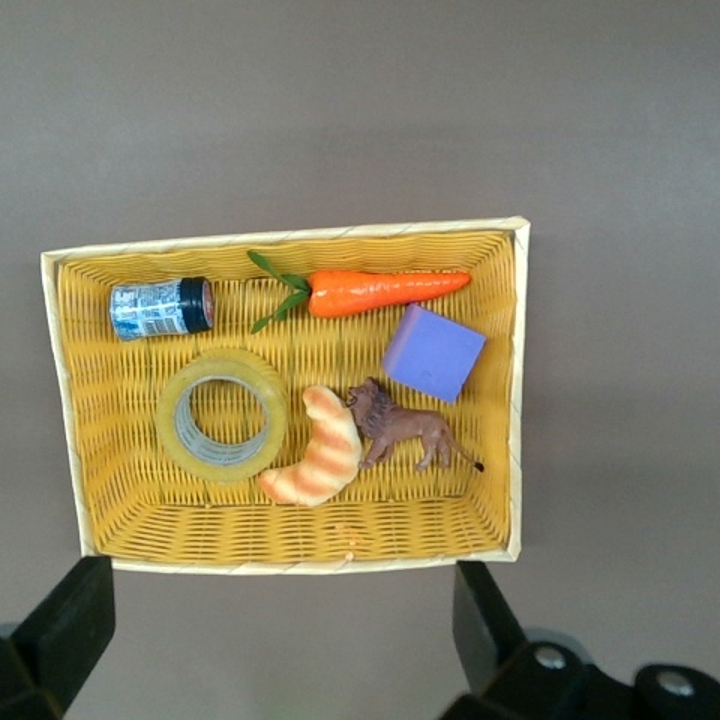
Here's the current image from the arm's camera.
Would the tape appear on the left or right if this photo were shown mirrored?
right

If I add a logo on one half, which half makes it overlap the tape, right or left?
left

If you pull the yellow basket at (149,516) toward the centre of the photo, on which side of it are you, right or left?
right

